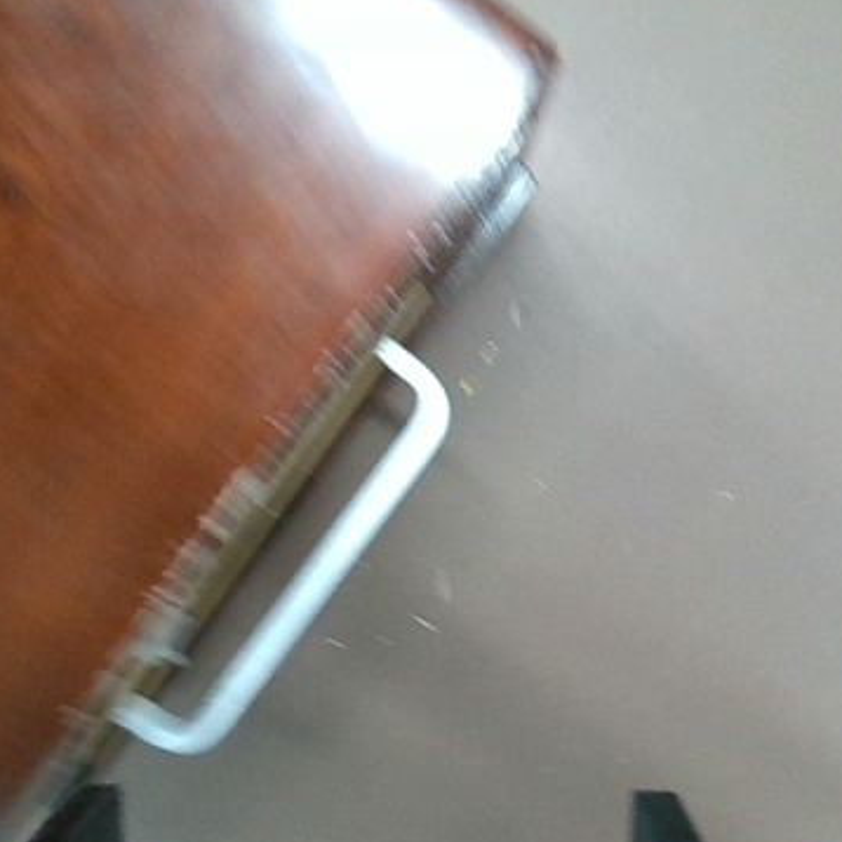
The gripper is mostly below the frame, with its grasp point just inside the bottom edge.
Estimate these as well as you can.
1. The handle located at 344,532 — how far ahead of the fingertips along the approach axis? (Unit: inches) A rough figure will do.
7 in.
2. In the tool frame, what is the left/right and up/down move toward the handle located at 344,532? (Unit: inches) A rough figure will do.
Left 1 in; up 1 in.
